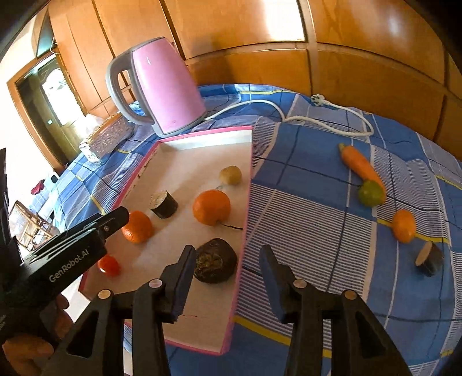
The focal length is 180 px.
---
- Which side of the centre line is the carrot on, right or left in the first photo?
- right
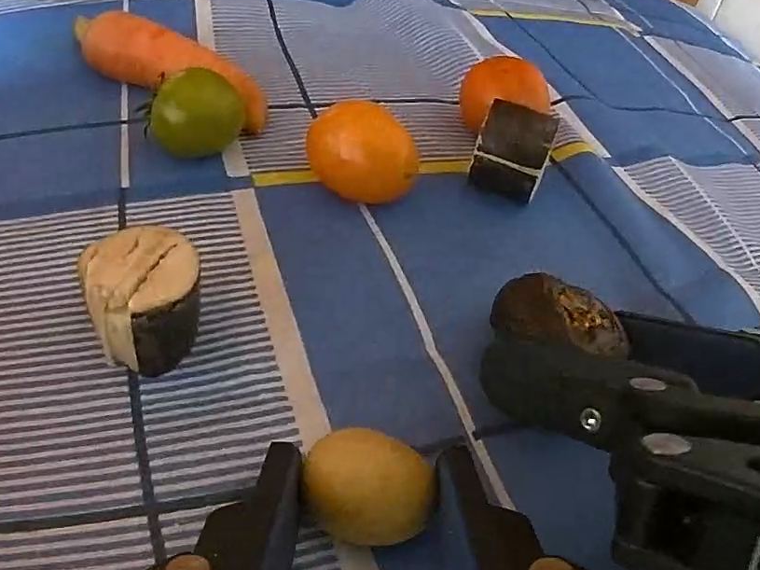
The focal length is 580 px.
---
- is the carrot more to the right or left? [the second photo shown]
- left
